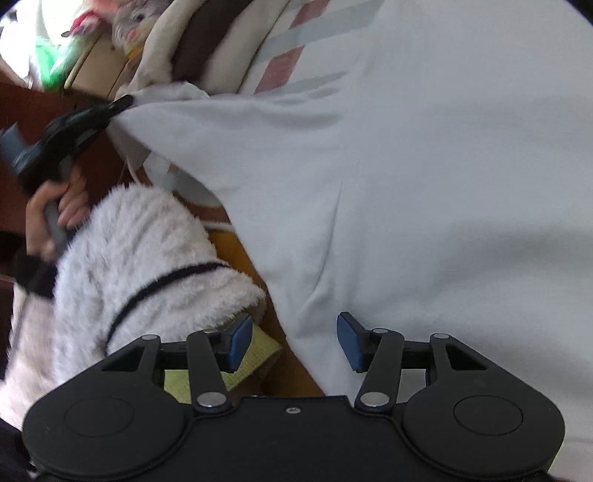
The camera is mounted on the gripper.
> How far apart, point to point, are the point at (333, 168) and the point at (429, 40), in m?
Straight line: 0.122 metres.
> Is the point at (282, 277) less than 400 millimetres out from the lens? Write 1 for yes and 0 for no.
1
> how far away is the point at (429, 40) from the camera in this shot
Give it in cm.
About 12.9 centimetres from the camera.
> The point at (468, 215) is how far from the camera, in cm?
10.9 centimetres, roughly.
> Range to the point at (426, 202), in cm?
Roughly 12.7 centimetres.
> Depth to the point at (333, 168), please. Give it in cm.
Around 17.5 centimetres.
